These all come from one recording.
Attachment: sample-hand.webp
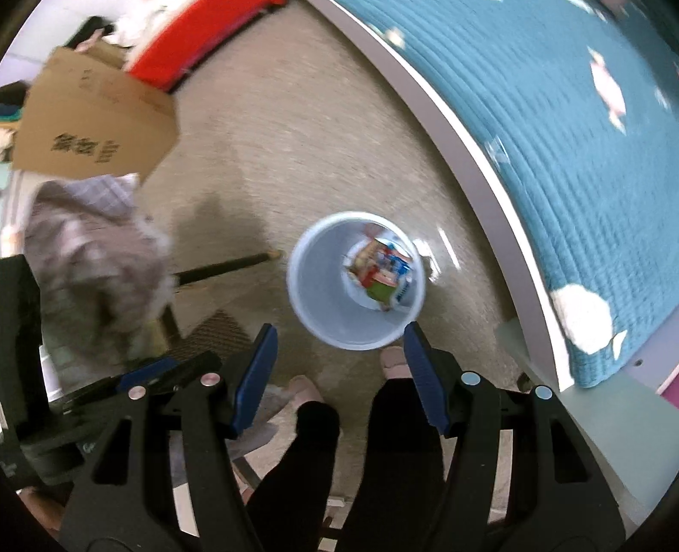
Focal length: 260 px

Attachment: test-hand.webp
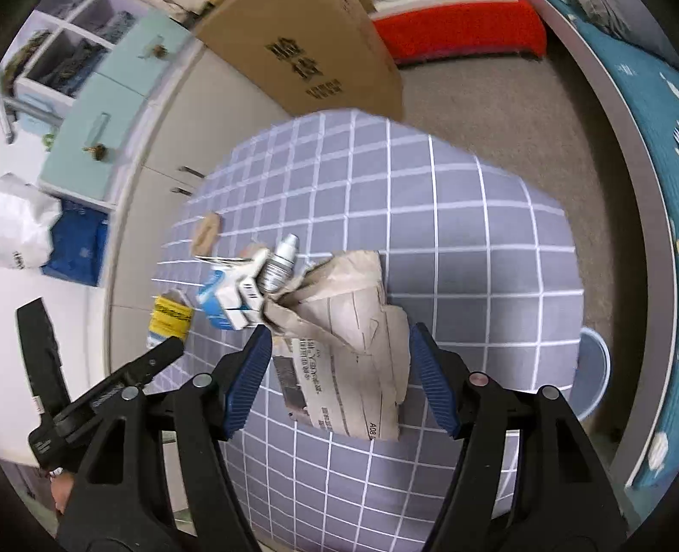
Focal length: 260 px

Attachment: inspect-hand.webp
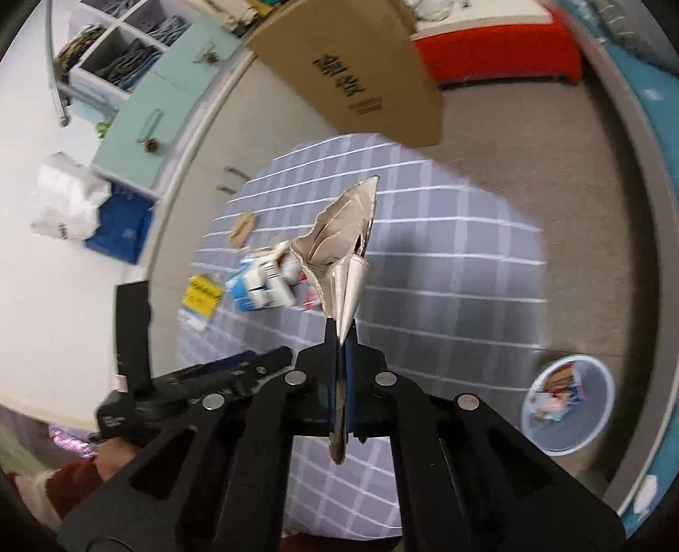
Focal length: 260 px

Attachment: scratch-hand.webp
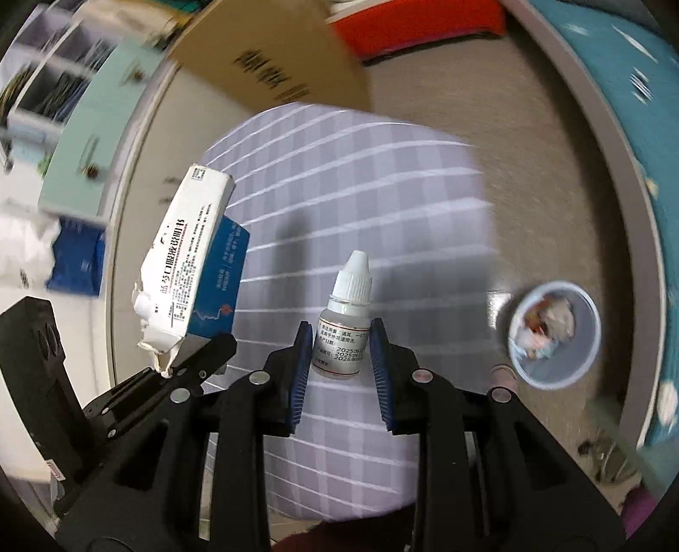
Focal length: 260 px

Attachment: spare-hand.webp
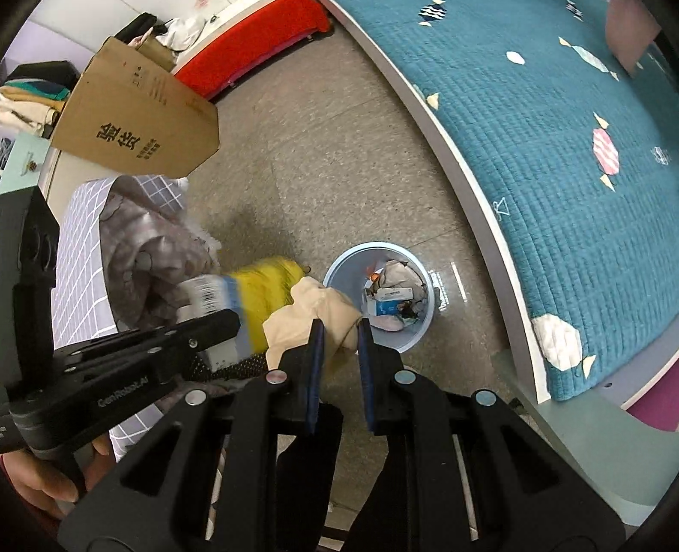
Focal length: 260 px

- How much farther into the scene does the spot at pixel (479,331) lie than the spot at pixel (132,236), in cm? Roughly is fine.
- Roughly 42 cm
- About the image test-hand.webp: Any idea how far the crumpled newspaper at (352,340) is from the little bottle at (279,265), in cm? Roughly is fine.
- Roughly 10 cm
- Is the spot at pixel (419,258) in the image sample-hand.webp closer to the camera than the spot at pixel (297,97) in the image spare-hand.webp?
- Yep
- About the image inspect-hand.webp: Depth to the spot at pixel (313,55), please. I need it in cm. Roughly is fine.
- Roughly 68 cm
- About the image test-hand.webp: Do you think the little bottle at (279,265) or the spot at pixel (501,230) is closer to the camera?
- The spot at pixel (501,230)
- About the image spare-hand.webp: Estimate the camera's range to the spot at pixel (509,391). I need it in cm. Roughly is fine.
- Roughly 64 cm
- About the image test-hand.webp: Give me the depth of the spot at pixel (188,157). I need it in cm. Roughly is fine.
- Roughly 64 cm
